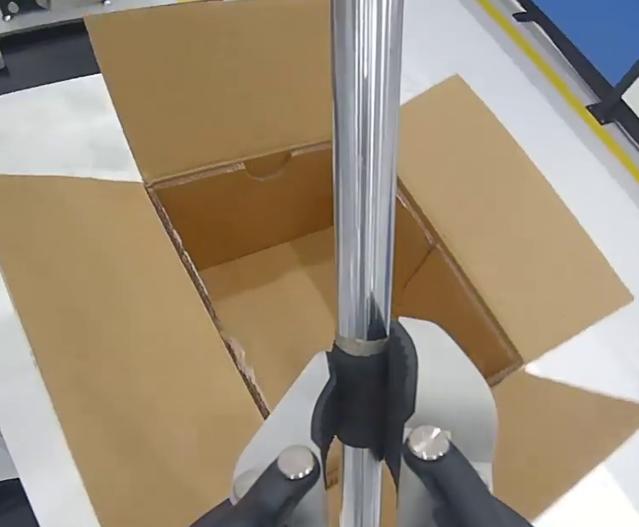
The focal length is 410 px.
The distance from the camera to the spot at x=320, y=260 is 56 centimetres.
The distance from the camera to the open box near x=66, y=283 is 29 centimetres.
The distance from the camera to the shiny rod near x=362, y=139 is 11 centimetres.
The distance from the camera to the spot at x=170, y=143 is 39 centimetres.
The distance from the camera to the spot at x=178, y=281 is 34 centimetres.
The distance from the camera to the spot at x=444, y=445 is 8 centimetres.
